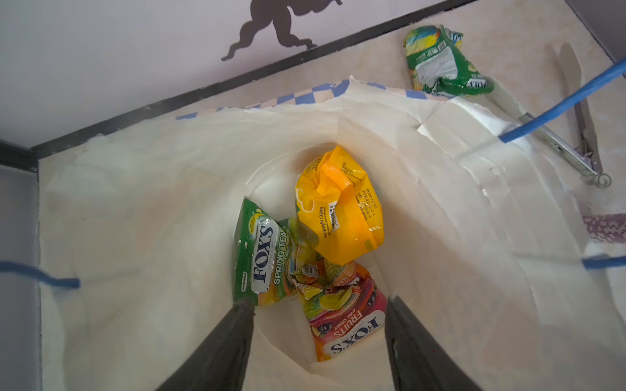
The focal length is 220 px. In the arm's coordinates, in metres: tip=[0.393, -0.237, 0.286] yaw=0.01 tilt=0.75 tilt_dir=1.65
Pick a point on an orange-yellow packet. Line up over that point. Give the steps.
Orange-yellow packet: at (338, 209)
Spot straight below the gripper: (326, 271)
Offset right in the picture ≈ 0.018 m
Offset up in the picture ≈ 0.073 m
Picture right, in the arm's axes = (cos(yaw), sin(yaw)) = (cos(0.01), sin(0.01)) = (1.000, 0.010)
Picture up, in the arm's axes = (-sin(yaw), cos(yaw)) = (-0.010, 1.000)
Move = offset right × picture right + offset up × picture up = 0.018 × (1.000, 0.010) + 0.073 × (-0.010, 1.000) = (0.017, 0.073) m
New position = tip + move = (0.393, -0.237) + (0.017, 0.073) = (0.410, -0.164) m
Length of the move = √(0.017² + 0.073²) = 0.075 m
Lined up before the move (within 0.02 m)? 0.075 ≥ 0.02, so no
